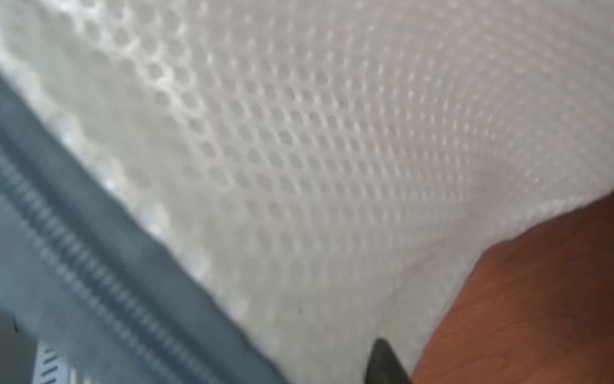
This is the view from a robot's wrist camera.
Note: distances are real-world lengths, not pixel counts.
[INFO] range point (522,72) to point (72,38): 82 mm
[INFO] point (523,69) range from camera: 86 mm
[INFO] point (72,38)/point (403,376) farther from lens: point (403,376)
[INFO] point (550,379) vs point (235,51) farther: point (550,379)
[INFO] point (520,65) distance from viewpoint: 85 mm
[INFO] distance from camera to point (522,72): 87 mm
